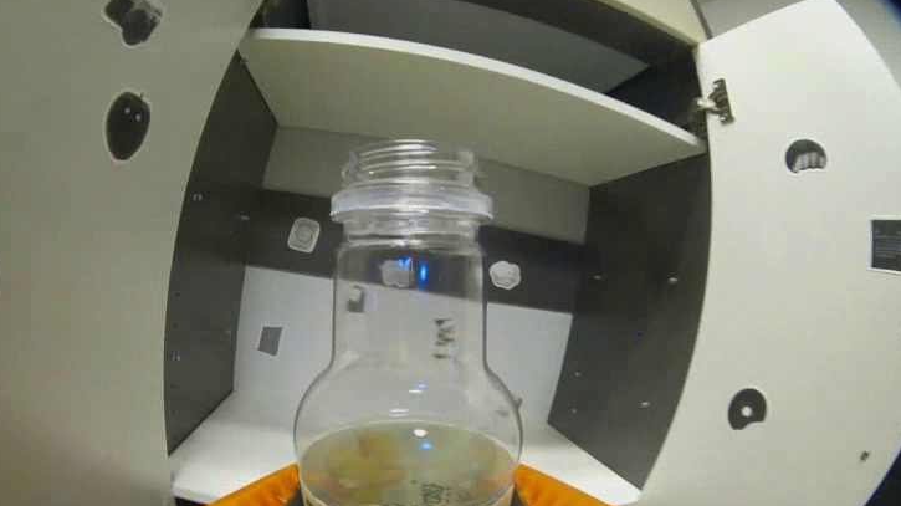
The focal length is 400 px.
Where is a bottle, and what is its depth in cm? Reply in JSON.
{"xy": [409, 430], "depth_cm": 8.3}
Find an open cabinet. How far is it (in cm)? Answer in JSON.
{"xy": [471, 95], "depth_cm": 34.9}
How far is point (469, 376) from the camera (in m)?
0.093
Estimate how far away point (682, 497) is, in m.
0.251
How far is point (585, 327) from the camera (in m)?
0.532
